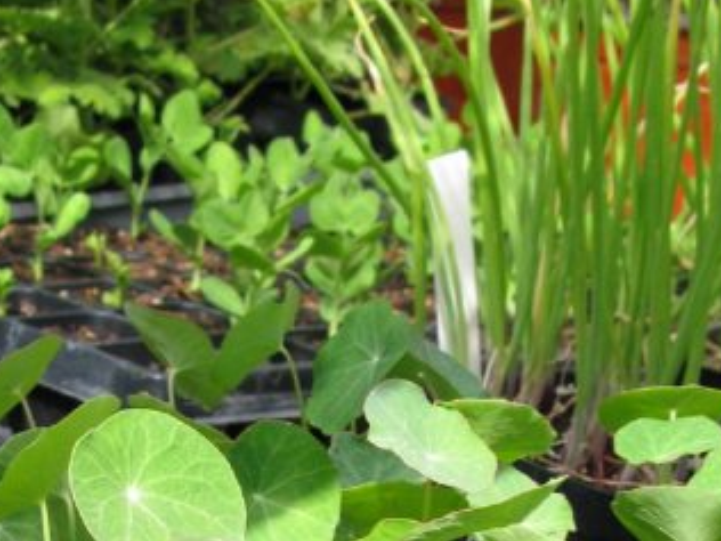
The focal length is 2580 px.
Q: Quick one: depth of the plant label stake at pixel (455,259)? Answer in millimetres. Tell me briefly.
A: 986 mm, roughly.
Q: Checking: how far is the spot at pixel (361,350) from my camera right now? Answer in millimetres. Tell me briefly.
A: I'd estimate 762 mm.
Q: Depth reading at the spot at pixel (115,487)? Answer in millimetres. Tell me briefly.
A: 625 mm.
Q: In three-dimensional space, how far apart are the spot at pixel (418,443) and the plant label stake at pixel (455,259)? Answer in millimetres. Tell me briefly.
A: I'd say 353 mm.
